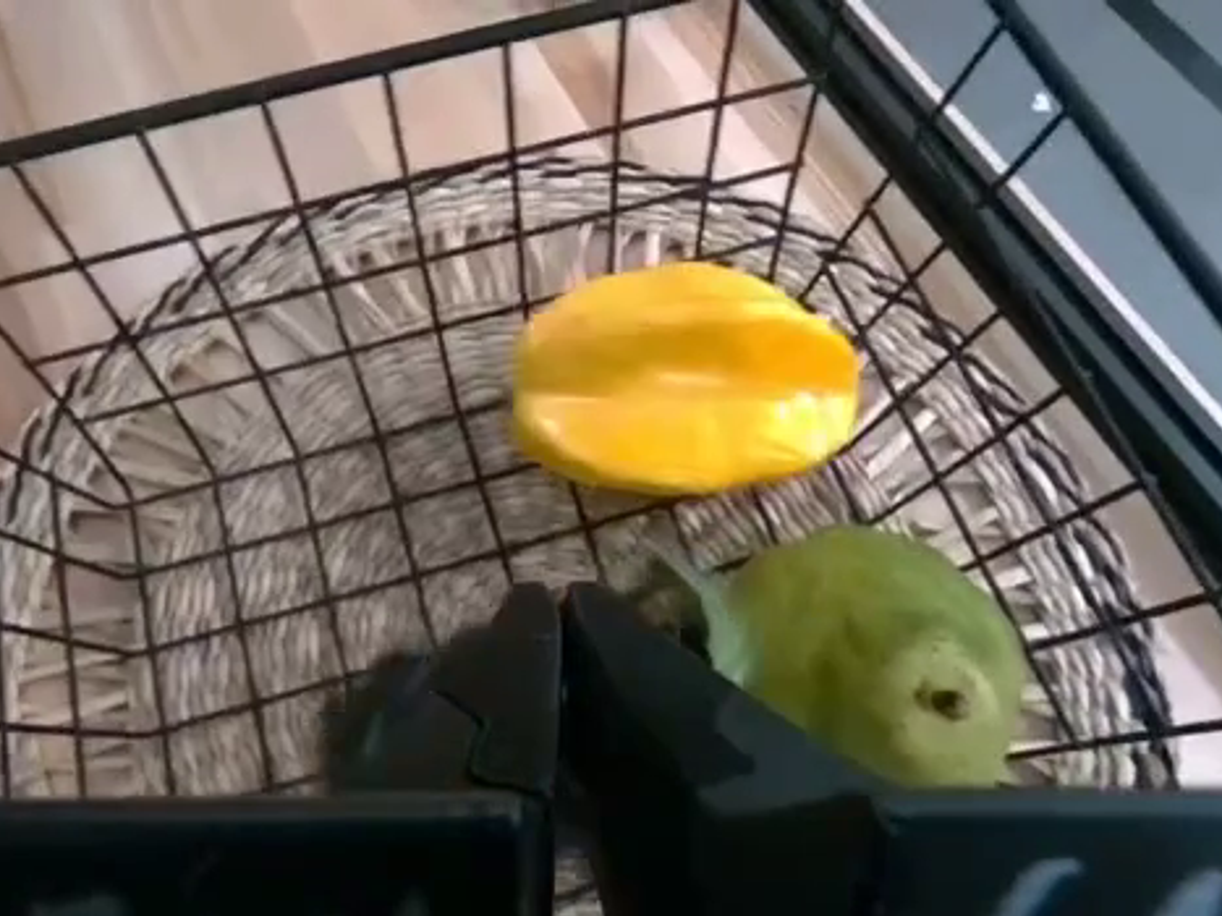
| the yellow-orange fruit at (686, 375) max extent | 9.8 cm |
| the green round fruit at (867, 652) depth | 17.8 cm |
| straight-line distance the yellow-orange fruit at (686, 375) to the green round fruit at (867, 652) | 9.1 cm |
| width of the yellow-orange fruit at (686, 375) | 6.7 cm |
